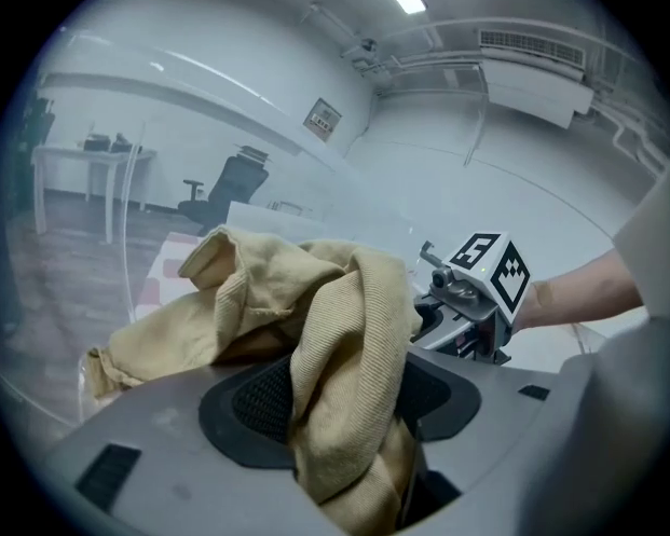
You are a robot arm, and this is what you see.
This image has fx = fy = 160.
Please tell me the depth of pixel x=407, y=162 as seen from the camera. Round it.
1.71 meters.
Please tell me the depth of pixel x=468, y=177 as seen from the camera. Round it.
1.22 meters.
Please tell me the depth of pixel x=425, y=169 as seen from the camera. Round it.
1.54 meters.
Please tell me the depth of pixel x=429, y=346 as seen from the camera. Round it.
0.12 meters.
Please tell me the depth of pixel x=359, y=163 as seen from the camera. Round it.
2.24 meters.
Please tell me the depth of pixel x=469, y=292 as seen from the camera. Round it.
0.13 meters.
